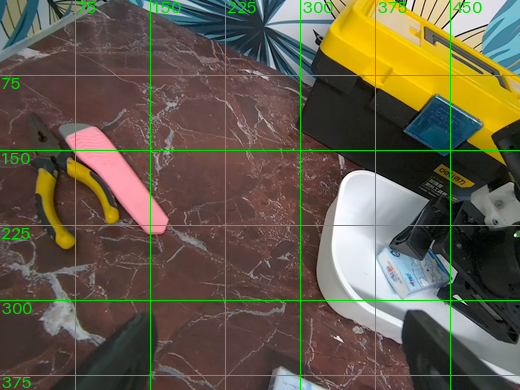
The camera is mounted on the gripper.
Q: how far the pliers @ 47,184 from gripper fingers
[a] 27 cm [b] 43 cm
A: a
